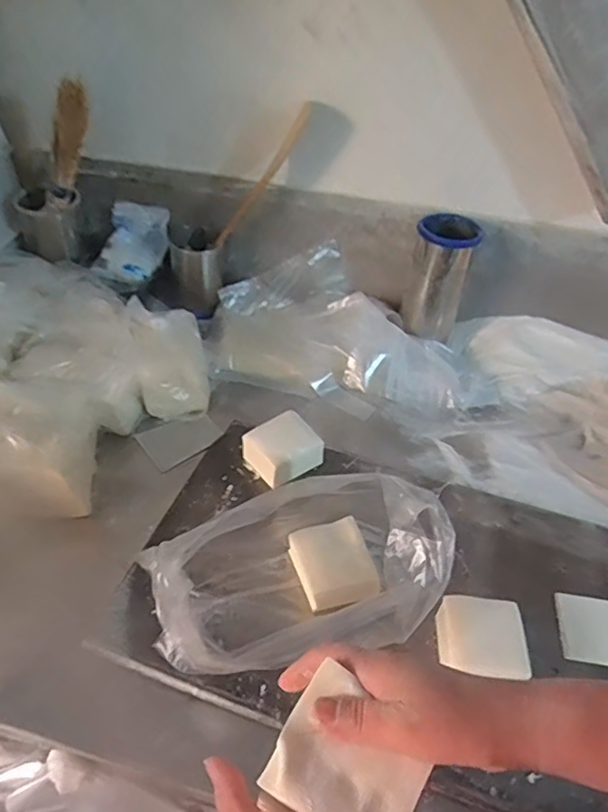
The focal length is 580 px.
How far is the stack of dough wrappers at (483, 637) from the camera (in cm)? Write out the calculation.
Opposite edges: (436, 637), (526, 637)
Actual span ≈ 8.9 cm
Span in pixels = 526 - 436 = 90 px
Distance = focal length · actual span / span in pixels = 580 · 8.9 / 90 = 57.4 cm
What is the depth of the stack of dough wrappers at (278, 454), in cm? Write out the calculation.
Opposite edges: (248, 469), (314, 431)
Actual span ≈ 9.8 cm
Span in pixels = √((314 - 248)² + (469 - 431)²) = 76 px
Distance = focal length · actual span / span in pixels = 580 · 9.8 / 76 = 74.8 cm
